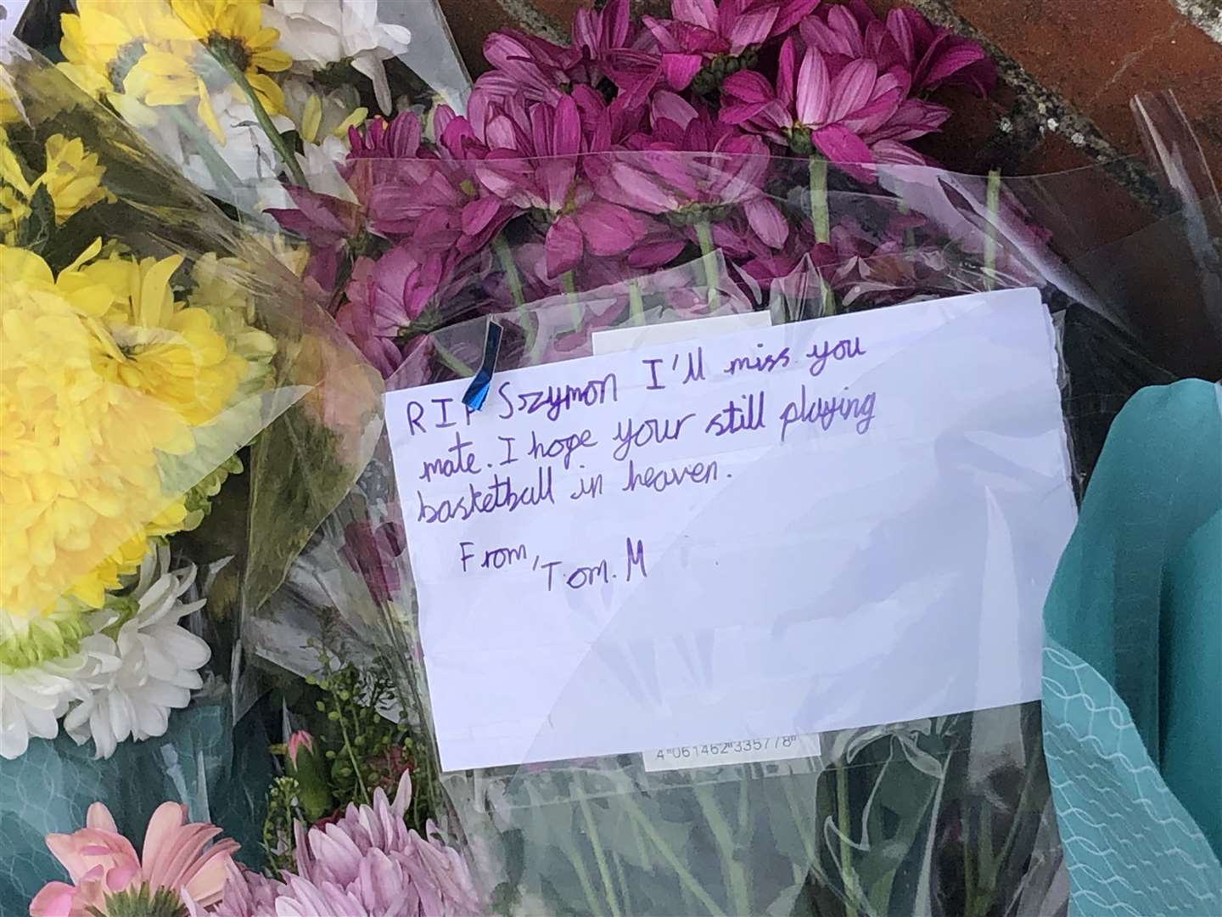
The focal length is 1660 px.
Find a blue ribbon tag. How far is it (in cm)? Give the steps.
Location: (484, 368)
Opposite edges: (472, 410), (497, 324)
Span in pixels = sqrt((497 - 472)^2 + (410 - 324)^2) = 90 px
Physical span: about 2.2 cm
Distance = focal length * physical span / span in pixels = 1660 * 2.2 / 90 = 40.6 cm
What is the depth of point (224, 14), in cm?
44.4
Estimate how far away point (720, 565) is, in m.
0.402
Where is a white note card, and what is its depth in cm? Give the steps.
Location: (738, 535)
Opposite edges: (421, 598), (1066, 466)
Span in pixels = sqrt((1066 - 421)^2 + (598 - 466)^2) = 658 px
Physical span: about 16.0 cm
Distance = focal length * physical span / span in pixels = 1660 * 16.0 / 658 = 40.4 cm
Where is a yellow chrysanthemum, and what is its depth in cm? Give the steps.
Location: (161, 339)
Opposite edges: (98, 263), (218, 413)
Span in pixels = sqrt((218 - 98)^2 + (413 - 263)^2) = 192 px
Physical span: about 4.6 cm
Distance = focal length * physical span / span in pixels = 1660 * 4.6 / 192 = 39.8 cm
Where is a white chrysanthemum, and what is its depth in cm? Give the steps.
Location: (139, 661)
Opposite edges: (100, 757), (188, 564)
Span in pixels = sqrt((188 - 100)^2 + (757 - 564)^2) = 212 px
Physical span: about 5.5 cm
Distance = focal length * physical span / span in pixels = 1660 * 5.5 / 212 = 43.1 cm
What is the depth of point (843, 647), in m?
0.399
